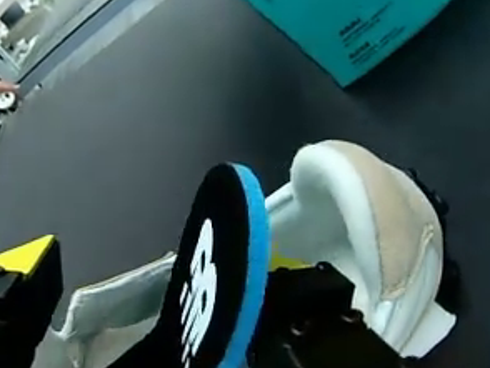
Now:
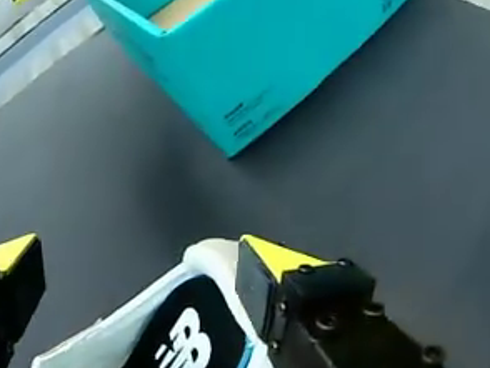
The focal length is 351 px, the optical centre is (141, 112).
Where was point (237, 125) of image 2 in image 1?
[354, 47]
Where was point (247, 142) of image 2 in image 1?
[364, 70]
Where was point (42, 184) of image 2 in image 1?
[137, 119]
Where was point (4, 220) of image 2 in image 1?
[93, 158]
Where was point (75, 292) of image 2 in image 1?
[159, 233]
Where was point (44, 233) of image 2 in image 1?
[133, 170]
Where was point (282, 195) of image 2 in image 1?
[404, 129]
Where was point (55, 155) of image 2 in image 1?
[154, 91]
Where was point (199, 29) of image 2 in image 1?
out of view
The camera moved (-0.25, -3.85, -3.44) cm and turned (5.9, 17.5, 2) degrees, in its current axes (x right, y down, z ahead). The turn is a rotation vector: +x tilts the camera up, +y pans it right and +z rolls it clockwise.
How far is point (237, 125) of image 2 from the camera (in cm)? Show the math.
Match in image 1: (354, 47)
Lens distortion: too large to triangulate
Estimated depth ≈ 28.8 cm
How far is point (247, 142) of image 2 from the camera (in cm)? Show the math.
Match in image 1: (364, 70)
Lens distortion: too large to triangulate
Estimated depth ≈ 30.3 cm
